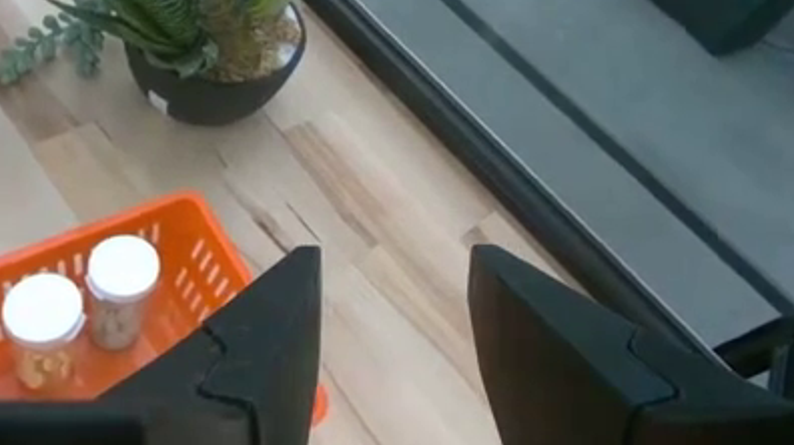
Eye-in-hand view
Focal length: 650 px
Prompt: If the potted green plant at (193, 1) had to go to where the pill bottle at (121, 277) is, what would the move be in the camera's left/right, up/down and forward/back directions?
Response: 1.4 cm to the left / 12.0 cm down / 6.1 cm back

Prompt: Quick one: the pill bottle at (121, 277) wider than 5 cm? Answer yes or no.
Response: no

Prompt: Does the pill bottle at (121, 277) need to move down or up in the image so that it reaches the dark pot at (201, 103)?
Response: up

